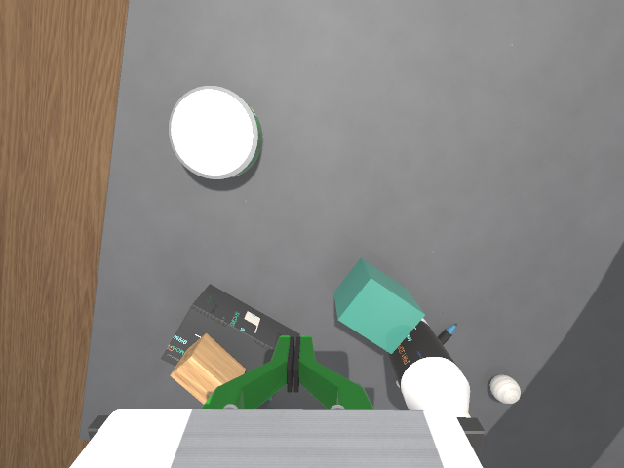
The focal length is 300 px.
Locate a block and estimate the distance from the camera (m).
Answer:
[376,306], 0.292 m

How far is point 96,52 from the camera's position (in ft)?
2.862

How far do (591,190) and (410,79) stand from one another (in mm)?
232

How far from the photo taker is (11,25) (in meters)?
0.858

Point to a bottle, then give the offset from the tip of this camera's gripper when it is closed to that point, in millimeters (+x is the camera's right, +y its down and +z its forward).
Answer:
[429,373], offset (111, 64, 109)

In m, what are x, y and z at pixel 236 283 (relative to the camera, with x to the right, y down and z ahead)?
(-0.089, 0.058, 0.355)

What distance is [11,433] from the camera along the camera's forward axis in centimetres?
119.3

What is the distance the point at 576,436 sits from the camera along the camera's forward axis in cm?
40.2

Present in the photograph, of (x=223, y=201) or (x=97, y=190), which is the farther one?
(x=97, y=190)

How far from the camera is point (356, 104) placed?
1.010 feet

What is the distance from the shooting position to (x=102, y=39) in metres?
0.865

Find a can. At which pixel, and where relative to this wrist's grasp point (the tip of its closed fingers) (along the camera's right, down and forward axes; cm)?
(214,133), offset (-8.3, -15.2, 12.9)

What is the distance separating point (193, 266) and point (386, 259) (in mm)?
224

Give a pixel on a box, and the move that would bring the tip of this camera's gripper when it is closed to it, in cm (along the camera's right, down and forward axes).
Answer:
(229,331), offset (-7.6, 4.2, 15.6)

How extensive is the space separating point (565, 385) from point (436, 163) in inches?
13.20

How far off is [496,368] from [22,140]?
1336 millimetres

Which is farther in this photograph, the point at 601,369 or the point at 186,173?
the point at 601,369

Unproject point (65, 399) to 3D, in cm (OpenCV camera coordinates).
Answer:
(-94.3, 63.3, 115.3)

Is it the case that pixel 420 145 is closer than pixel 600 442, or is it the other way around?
pixel 420 145

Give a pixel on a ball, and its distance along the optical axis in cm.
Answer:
(505, 389), 35.5 cm

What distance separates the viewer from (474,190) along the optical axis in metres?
0.327

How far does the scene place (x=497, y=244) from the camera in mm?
341
